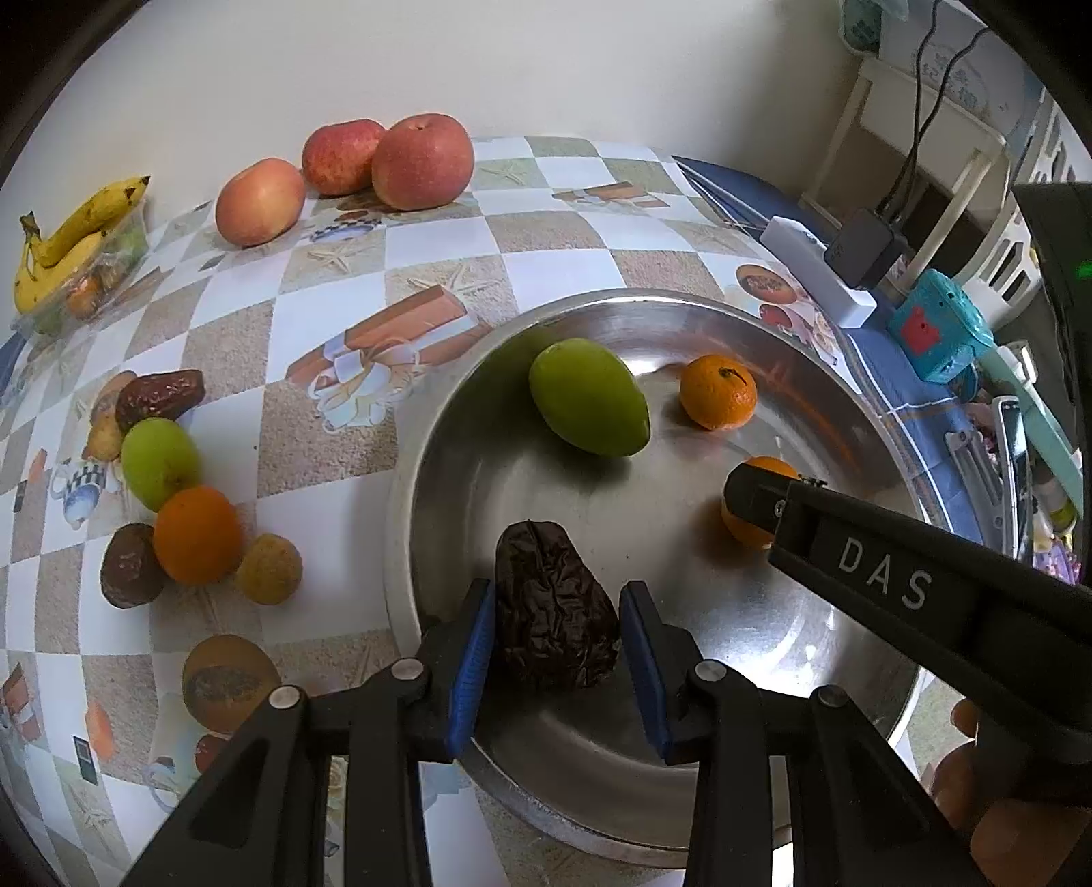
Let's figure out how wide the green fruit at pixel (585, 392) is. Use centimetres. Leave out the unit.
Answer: 3.6
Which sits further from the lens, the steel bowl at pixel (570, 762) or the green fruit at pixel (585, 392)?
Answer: green fruit
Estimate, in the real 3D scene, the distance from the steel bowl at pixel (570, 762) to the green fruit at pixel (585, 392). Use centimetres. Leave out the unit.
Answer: 12.7
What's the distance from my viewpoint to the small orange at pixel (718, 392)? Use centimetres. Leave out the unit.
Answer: 16.6
